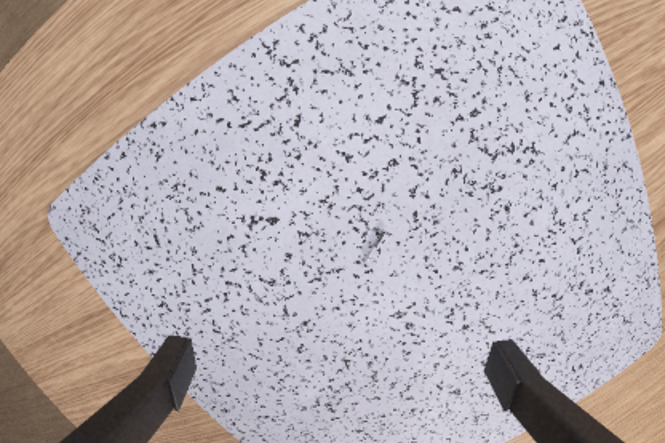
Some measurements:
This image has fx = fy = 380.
gripper tip distance to the bolt ... 11 centimetres
the spot at pixel (395, 392) lateral displacement relative to the gripper ... 5 centimetres to the right
the spot at pixel (37, 99) horizontal offset from tool tip ... 21 centimetres to the left
Image-frame vertical shift to point the fingers at the spot at pixel (395, 392) ... down
L/R of the spot at pixel (473, 165) w.r.t. gripper ... right
TCP advance needed to reach the spot at pixel (37, 99) ... 12 centimetres
the spot at pixel (473, 165) along-axis distance ahead of gripper ... 11 centimetres
